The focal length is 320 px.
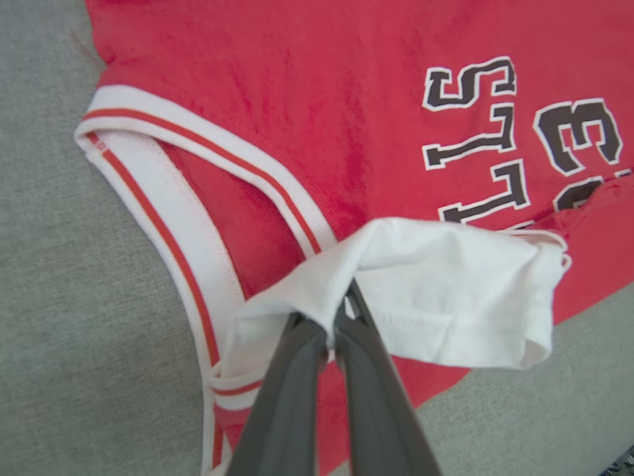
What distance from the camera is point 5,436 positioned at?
117 millimetres

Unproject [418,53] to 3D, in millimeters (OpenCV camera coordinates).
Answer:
(56, -102, 177)

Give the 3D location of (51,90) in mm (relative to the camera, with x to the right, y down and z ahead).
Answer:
(-110, -61, 138)

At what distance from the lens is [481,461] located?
175 millimetres

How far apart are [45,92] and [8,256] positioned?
0.225ft

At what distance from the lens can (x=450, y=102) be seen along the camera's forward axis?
17.6 centimetres

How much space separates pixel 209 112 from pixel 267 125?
0.079 ft

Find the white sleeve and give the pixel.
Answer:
(444, 291)

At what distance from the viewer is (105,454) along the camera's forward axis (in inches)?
4.91

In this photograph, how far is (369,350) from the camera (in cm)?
7.3

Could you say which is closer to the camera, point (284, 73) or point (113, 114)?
point (113, 114)

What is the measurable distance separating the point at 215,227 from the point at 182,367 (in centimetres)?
6.1

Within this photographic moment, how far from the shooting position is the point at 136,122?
130 mm

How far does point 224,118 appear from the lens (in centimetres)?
13.9

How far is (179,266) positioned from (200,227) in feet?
0.06

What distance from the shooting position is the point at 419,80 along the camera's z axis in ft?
0.57
